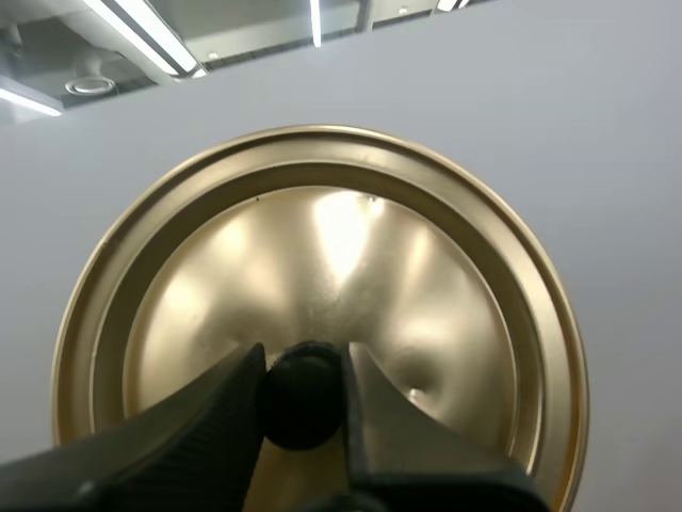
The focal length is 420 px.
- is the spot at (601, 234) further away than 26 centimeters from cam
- Yes
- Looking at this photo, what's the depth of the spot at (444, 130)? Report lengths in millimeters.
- Depth: 379 millimeters.
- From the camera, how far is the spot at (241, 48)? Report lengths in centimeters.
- Depth: 324.3 centimeters.
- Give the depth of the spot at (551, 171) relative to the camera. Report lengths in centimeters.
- Maybe 38.0 centimeters.
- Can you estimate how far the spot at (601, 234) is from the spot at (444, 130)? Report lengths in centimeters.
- Best guess: 17.1 centimeters.
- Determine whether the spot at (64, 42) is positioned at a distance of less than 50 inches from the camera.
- No
